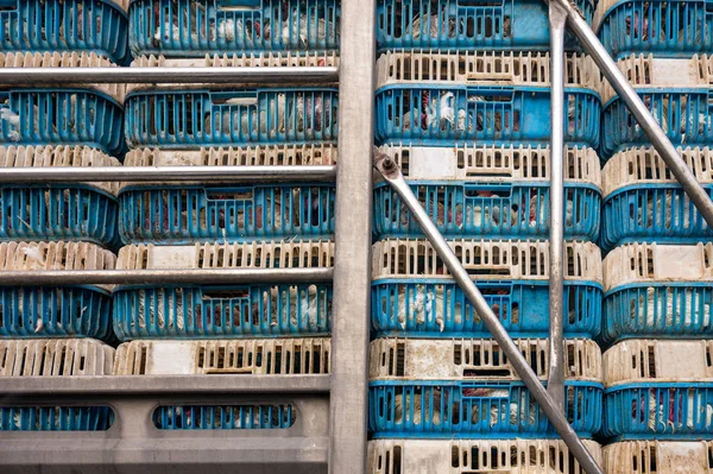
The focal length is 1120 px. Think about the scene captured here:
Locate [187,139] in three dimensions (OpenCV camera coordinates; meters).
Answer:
(-0.59, -0.34, 3.89)

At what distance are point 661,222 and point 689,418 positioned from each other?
65 cm

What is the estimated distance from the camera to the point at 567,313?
145 inches

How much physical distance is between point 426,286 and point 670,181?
2.93ft

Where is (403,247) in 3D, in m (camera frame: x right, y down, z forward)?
(0.16, 0.04, 3.73)

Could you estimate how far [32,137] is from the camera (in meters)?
3.92

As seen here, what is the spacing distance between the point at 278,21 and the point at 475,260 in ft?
3.57

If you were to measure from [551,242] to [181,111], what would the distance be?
53.7 inches

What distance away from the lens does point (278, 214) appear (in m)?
3.80

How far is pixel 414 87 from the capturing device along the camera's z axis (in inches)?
150

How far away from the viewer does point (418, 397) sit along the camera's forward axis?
3.60m

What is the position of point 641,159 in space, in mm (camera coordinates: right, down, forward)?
(961, -261, 3777)

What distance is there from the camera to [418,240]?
3.73m

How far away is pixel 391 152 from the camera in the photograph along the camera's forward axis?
12.4 feet

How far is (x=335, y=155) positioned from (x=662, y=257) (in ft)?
3.76

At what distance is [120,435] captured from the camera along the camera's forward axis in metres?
3.54

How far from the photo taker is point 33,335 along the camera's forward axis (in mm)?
3736

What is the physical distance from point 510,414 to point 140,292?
50.4 inches
